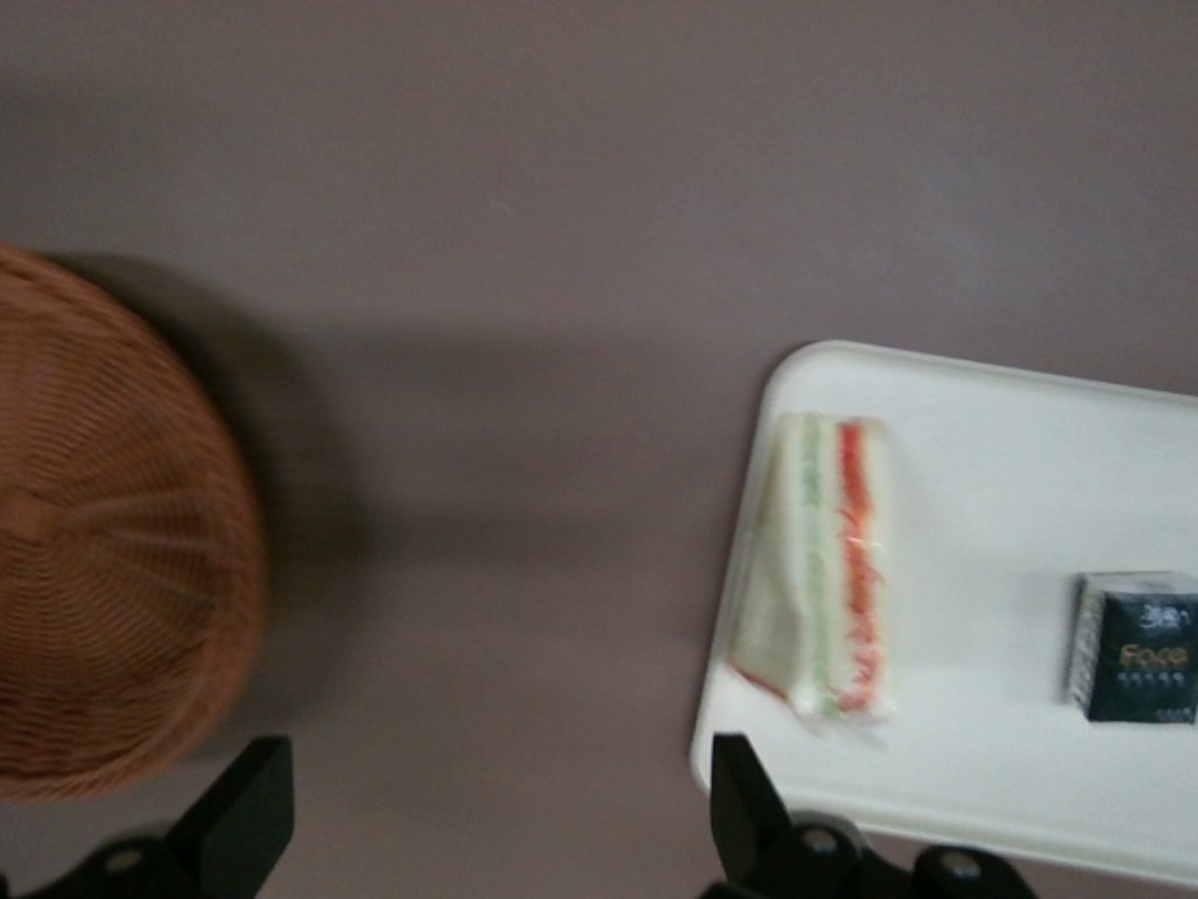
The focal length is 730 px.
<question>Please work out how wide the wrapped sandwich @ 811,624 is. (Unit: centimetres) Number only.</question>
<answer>6.6</answer>
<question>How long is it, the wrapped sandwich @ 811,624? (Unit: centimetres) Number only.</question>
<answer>14.6</answer>
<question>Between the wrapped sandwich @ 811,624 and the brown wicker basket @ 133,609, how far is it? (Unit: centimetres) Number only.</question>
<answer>36.1</answer>
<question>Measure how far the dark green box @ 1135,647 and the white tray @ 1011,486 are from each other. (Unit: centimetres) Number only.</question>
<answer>9.7</answer>
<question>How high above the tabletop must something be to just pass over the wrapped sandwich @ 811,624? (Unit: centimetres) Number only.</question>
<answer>6.7</answer>
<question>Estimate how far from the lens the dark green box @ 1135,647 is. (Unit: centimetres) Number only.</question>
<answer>35.7</answer>
